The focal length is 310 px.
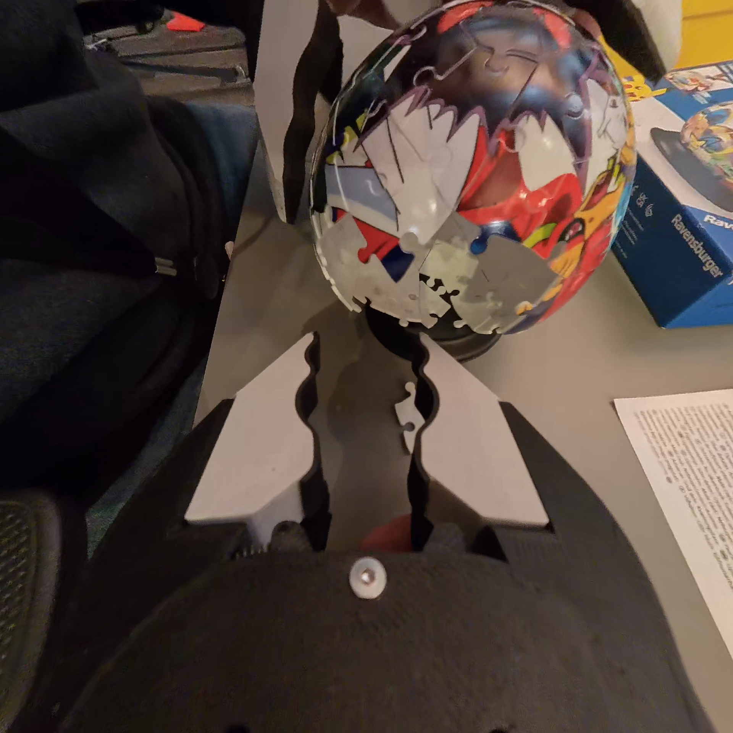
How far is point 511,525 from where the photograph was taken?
0.062 metres

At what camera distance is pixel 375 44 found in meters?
0.359

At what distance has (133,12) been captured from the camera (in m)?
0.315

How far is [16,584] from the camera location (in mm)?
91

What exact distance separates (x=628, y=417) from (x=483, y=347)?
0.081m

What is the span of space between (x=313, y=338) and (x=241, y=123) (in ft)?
1.122

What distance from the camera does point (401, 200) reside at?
0.091m

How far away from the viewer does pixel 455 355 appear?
0.182m

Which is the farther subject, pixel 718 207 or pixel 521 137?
pixel 718 207

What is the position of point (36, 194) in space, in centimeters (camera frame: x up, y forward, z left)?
(6.9, 12.4, 13.3)

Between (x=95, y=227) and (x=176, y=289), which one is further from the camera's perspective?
(x=176, y=289)

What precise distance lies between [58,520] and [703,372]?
0.299 meters

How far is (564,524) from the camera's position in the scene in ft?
0.202

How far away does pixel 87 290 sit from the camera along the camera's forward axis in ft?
0.456

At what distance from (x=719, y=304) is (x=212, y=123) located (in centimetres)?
43.2

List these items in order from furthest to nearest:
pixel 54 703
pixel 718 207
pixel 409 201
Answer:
pixel 718 207
pixel 409 201
pixel 54 703

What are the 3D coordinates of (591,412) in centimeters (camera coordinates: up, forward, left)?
(-2.5, 16.4, -12.0)

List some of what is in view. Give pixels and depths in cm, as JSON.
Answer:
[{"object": "printed sheet", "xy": [681, 496], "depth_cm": 14.3}, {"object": "black stand", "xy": [464, 343], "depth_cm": 18.5}, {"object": "box", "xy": [681, 238], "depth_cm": 16.6}, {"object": "ball", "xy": [472, 167], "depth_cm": 8.4}]
